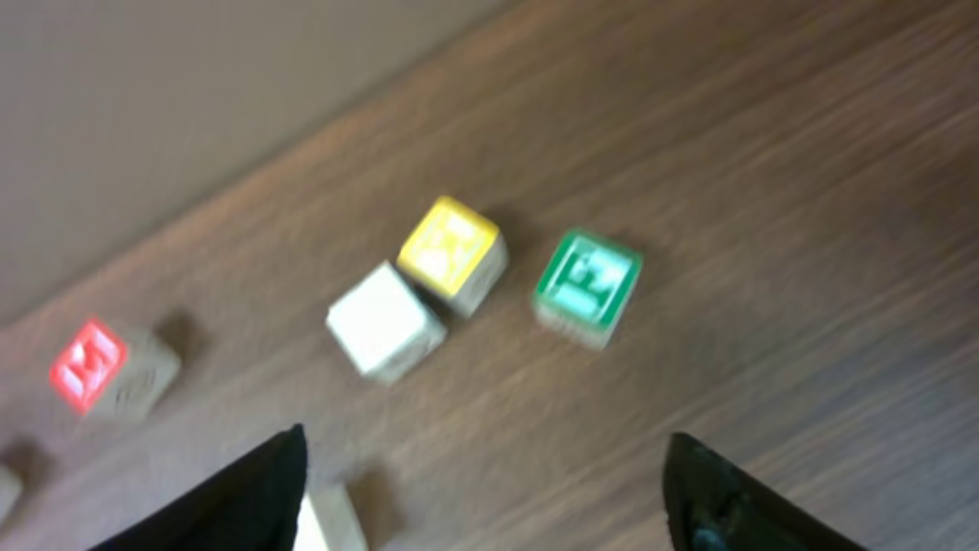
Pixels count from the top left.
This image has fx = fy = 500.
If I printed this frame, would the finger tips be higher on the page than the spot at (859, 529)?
Yes
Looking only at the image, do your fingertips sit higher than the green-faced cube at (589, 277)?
No
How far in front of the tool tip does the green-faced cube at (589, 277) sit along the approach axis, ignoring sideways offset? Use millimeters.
About 91 millimeters
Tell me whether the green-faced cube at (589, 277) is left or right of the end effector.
Right
